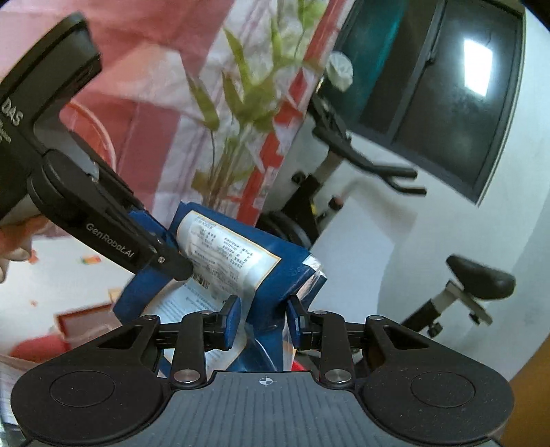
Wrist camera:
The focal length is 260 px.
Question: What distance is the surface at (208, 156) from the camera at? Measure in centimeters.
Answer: Maybe 60.7 centimeters.

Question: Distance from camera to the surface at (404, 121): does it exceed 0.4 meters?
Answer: yep

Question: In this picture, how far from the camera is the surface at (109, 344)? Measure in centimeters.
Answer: 7.2 centimeters or so.

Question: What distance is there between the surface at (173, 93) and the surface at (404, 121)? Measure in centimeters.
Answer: Around 103.2 centimeters.

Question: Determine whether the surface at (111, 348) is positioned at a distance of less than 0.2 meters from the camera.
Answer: yep

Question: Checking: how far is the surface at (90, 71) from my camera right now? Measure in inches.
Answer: Roughly 4.1 inches from the viewpoint.

